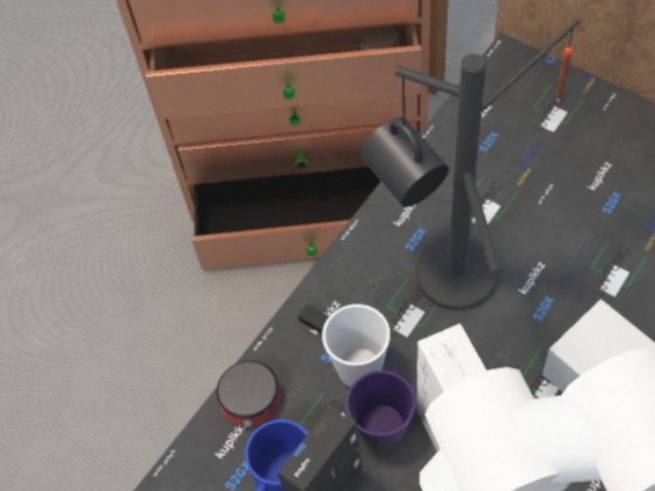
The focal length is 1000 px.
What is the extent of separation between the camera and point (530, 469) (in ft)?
2.735

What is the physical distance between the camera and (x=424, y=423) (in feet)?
4.374

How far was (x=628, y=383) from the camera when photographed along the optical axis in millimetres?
807

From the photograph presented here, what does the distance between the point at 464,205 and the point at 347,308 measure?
0.208 m

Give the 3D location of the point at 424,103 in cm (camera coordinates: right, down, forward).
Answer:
(22.2, -32.3, 225.8)

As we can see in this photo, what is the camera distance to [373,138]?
4.130 feet

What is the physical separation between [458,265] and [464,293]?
0.045 metres

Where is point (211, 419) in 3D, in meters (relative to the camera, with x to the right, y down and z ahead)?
(-0.158, 0.238, 1.373)

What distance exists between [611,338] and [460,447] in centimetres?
50.9

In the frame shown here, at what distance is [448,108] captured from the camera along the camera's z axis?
1.628 m

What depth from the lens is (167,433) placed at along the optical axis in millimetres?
2295

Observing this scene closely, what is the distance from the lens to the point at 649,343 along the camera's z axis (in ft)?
4.242

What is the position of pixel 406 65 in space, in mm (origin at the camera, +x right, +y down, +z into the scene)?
(162, -371, 2041)

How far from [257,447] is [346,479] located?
12.5 cm

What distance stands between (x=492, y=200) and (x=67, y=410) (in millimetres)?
1263

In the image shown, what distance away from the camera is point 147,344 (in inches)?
95.19

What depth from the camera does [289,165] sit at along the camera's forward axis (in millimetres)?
2399

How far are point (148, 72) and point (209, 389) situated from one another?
761 mm
